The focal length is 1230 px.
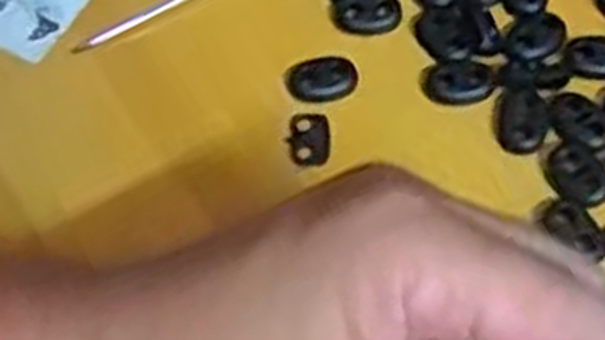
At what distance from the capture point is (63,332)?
0.265m

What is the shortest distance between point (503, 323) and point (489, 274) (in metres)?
0.011

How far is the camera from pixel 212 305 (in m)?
0.254

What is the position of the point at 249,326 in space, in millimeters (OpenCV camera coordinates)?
(-11, 32, 250)

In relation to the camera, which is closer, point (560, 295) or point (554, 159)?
point (560, 295)

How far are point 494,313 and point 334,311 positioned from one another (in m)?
0.033

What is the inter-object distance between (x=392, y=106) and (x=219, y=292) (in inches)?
5.95

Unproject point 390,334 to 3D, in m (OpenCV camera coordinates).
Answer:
(0.018, 0.034, 0.257)

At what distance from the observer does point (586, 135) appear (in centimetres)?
38.4

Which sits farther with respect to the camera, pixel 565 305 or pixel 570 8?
pixel 570 8

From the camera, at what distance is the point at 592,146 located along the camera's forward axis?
0.382m

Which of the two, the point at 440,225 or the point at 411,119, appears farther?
the point at 411,119

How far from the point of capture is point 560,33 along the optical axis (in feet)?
1.318

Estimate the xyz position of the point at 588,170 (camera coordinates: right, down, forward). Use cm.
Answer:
(8.7, 0.0, 37.9)

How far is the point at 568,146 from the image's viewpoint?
0.383 m

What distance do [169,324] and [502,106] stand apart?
17.1 cm

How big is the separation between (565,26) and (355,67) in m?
0.070

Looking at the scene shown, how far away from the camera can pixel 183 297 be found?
0.259 m

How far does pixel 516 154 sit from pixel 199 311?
0.160 meters

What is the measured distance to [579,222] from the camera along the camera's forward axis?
37.1 cm

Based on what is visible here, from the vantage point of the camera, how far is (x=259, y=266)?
0.256m
